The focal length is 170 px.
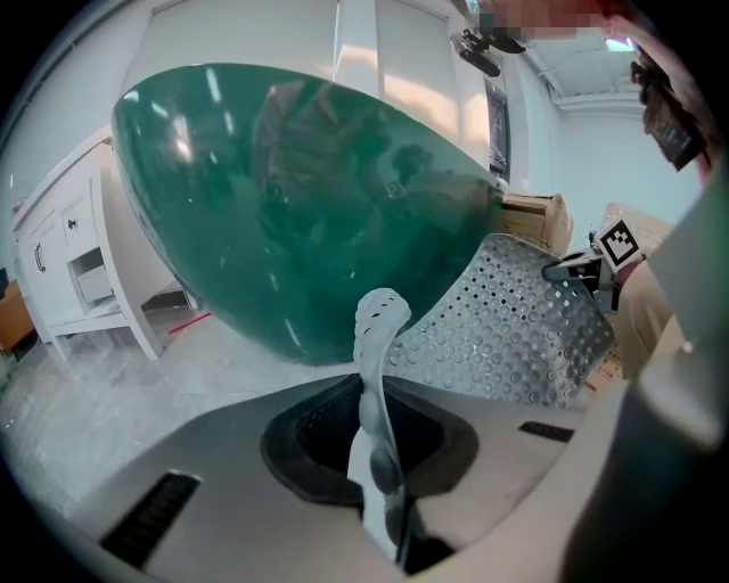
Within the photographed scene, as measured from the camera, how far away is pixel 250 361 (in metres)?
0.45

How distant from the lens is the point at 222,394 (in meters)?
0.34

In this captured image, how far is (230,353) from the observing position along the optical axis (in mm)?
473

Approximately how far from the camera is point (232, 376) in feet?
1.29

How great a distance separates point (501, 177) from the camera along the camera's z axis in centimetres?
140.6

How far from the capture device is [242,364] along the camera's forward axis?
437 millimetres

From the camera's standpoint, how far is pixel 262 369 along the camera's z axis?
1.412 feet

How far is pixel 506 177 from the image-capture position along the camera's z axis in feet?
4.53

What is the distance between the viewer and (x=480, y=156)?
3.200 feet
